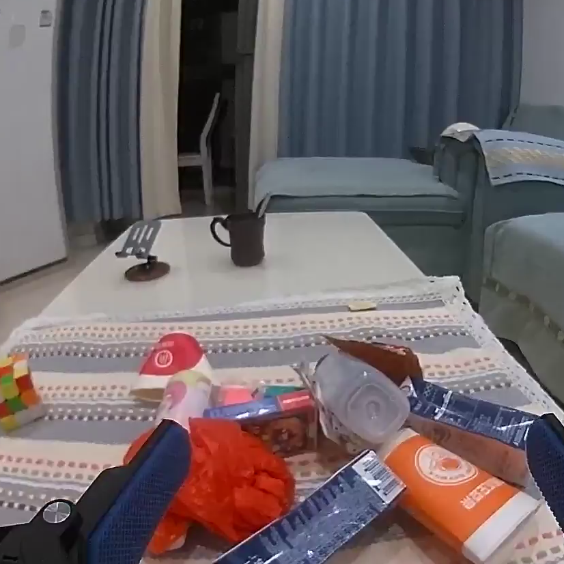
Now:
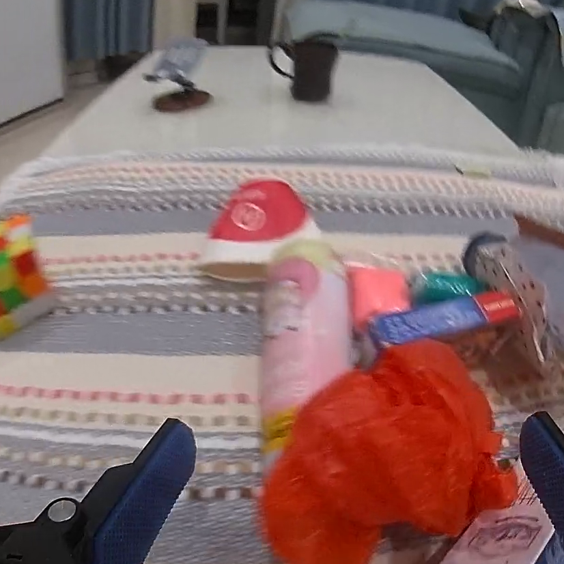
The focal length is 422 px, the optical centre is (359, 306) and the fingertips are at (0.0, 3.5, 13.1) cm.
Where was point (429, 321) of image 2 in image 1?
[238, 412]
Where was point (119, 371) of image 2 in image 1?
[78, 451]
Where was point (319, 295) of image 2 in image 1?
[183, 401]
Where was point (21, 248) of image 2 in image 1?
[23, 373]
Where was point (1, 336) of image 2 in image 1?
[7, 429]
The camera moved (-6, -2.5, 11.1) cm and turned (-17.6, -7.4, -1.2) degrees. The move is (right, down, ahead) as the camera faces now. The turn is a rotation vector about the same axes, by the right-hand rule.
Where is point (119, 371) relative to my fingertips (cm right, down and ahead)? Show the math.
Match in image 1: (78, 451)
Lens distortion: too large to triangulate
Depth ≈ 21.8 cm
Right of the camera ≈ -14.2 cm
Down from the camera ≈ 3.9 cm
Offset = (right, down, depth) - fingertips = (-14.2, 3.9, 21.8) - (0.0, 3.5, 13.1) = (-14.2, 0.4, 8.7) cm
Between the fingers? no
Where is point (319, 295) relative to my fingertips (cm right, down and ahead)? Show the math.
Match in image 1: (183, 401)
Lens distortion: too large to triangulate
Depth ≈ 22.1 cm
Right of the camera = (x - centre x) * depth / focal length = (319 - 359) * 22.1 / 422 = -2.1 cm
Down from the camera = (y - centre y) * depth / focal length = (295 - 306) * 22.1 / 422 = -0.6 cm
Offset = (right, down, depth) - fingertips = (-2.1, -0.6, 22.1) - (0.0, 3.5, 13.1) = (-2.1, -4.1, 9.0) cm
Between the fingers? no
